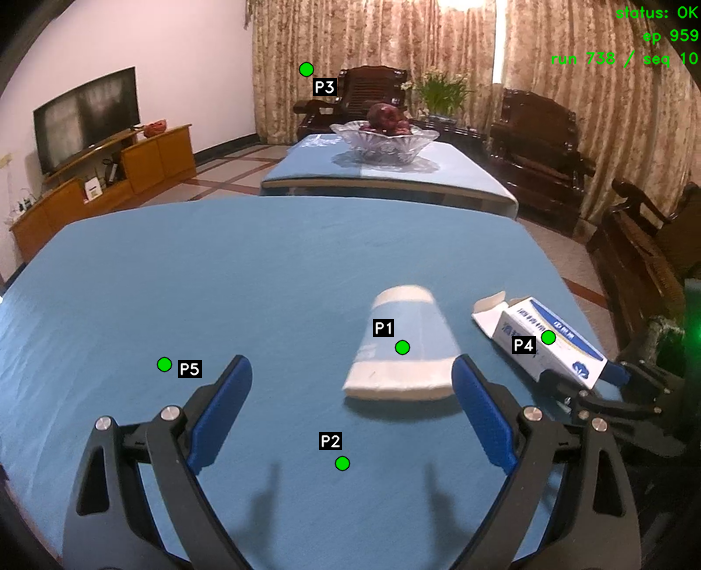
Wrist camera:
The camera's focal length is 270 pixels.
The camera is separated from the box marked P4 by 167mm.
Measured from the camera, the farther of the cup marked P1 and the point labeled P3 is the point labeled P3.
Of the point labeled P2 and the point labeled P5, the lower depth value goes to the point labeled P2.
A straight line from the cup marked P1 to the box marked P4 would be 121mm long.
